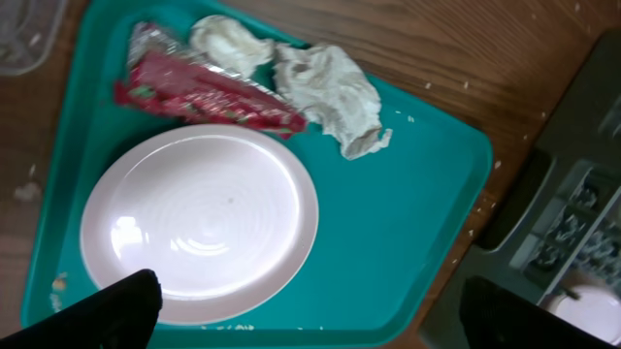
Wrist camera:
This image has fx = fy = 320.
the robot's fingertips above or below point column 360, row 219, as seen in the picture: below
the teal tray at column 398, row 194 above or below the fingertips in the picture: above
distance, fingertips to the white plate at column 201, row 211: 19.4 centimetres
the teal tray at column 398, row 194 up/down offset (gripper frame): down: 10.3 centimetres
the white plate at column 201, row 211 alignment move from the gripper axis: left: 9.3 centimetres; down: 7.3 centimetres
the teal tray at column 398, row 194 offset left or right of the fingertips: right: 9.7 centimetres
